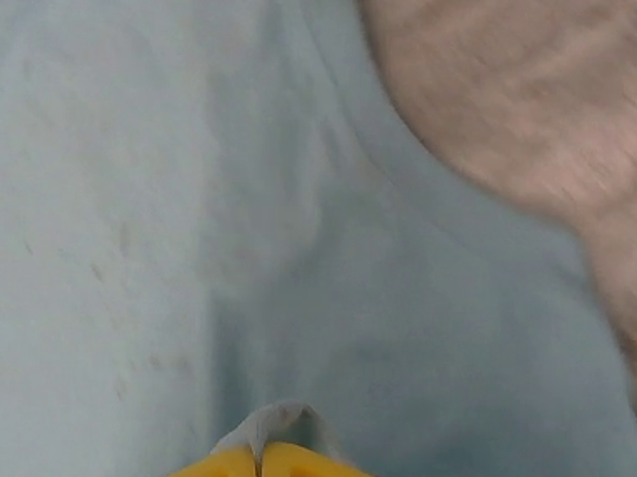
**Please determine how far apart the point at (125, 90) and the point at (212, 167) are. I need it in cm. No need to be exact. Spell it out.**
six centimetres

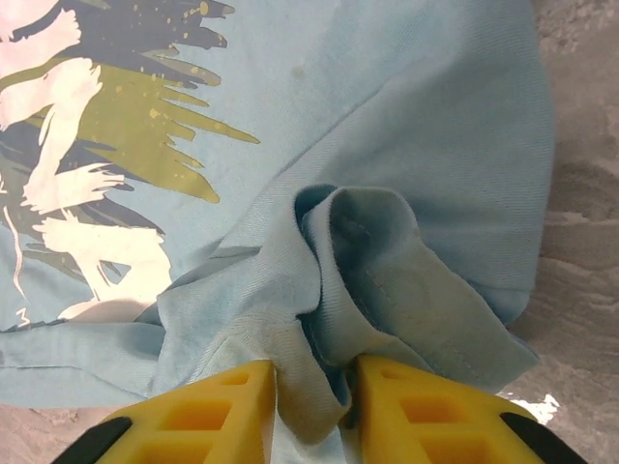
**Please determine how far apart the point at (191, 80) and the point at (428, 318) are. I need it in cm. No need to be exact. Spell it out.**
thirteen centimetres

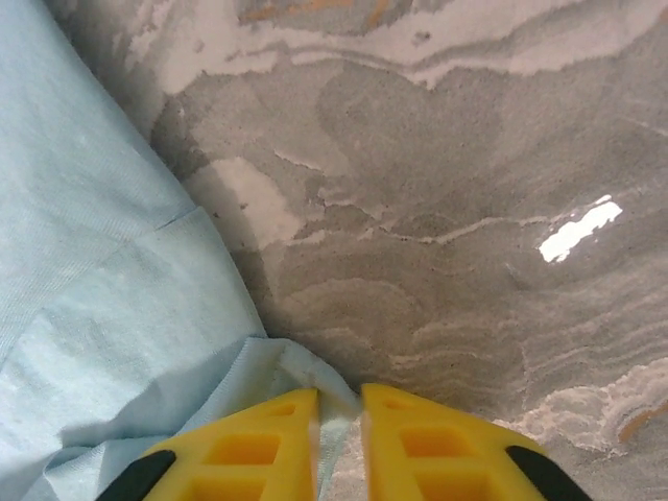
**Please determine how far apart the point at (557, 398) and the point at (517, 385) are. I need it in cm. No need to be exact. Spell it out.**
one centimetre

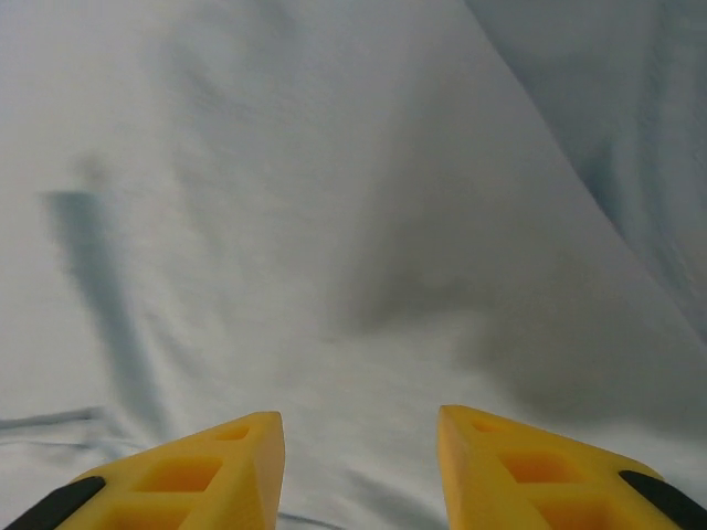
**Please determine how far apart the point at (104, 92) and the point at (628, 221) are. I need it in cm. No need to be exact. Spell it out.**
eighteen centimetres

